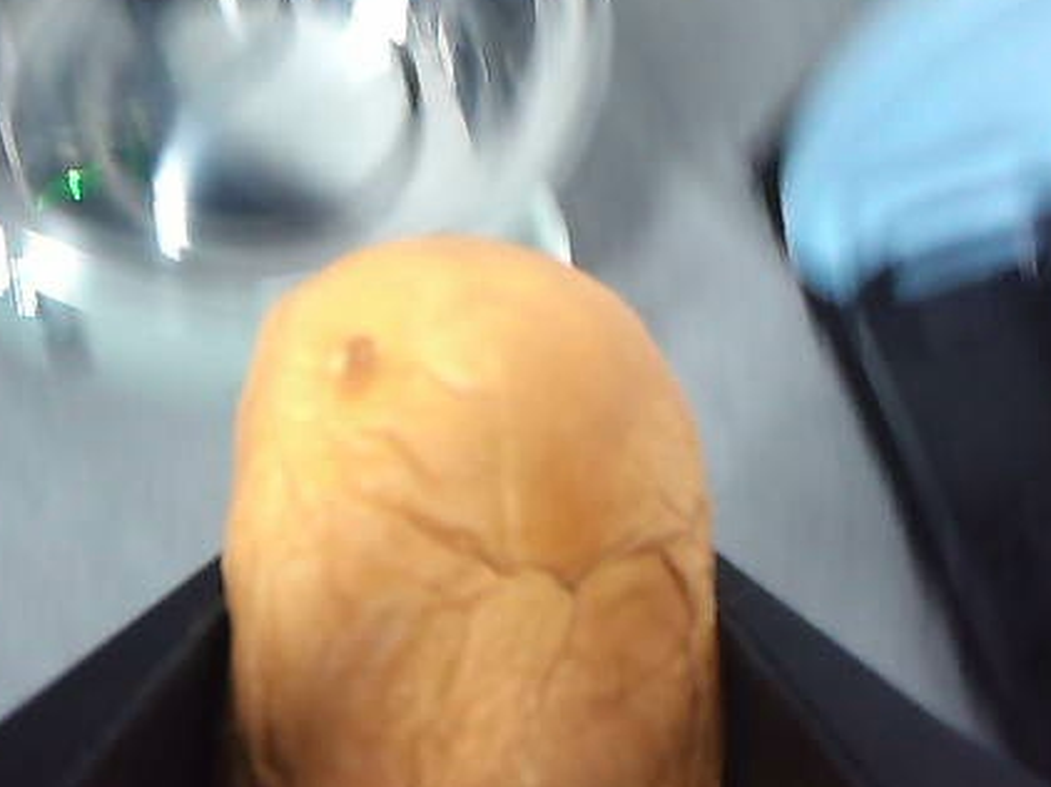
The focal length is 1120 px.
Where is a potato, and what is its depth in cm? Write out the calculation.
Location: (471, 584)
Edges: (225, 576), (713, 576)
Size in the image = 713 − 225 = 488 px
Physical size ≈ 4.6 cm
Distance = focal length × physical size / size in the image = 1120 × 4.6 / 488 = 10.6 cm
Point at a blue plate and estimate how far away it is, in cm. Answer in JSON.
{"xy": [1002, 98], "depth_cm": 46.8}
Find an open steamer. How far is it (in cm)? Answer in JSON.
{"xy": [245, 51], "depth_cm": 46.6}
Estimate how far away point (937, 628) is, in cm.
47.1
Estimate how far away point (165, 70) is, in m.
0.456
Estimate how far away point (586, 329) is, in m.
0.109
